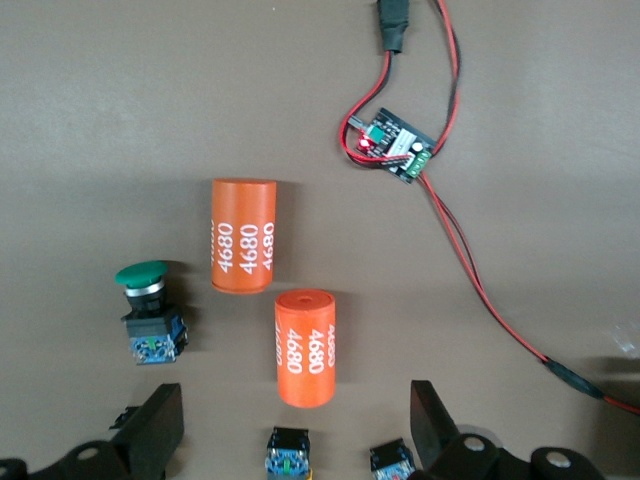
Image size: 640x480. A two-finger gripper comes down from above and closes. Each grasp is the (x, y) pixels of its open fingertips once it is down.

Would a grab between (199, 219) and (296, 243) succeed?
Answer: Yes

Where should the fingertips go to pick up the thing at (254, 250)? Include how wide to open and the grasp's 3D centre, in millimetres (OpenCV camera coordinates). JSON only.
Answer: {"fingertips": [[207, 229], [290, 233]], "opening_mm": 65, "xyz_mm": [-57, -10, 298]}

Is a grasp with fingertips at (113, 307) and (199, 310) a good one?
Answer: Yes

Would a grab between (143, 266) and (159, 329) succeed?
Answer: No

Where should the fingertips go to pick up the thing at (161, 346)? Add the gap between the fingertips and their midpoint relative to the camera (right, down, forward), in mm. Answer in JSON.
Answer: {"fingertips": [[120, 311], [190, 305]], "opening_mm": 61, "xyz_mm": [-139, 53, 320]}

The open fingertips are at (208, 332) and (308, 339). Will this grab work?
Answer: No

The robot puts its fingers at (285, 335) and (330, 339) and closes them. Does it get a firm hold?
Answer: No

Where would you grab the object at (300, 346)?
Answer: [[267, 340], [348, 341]]

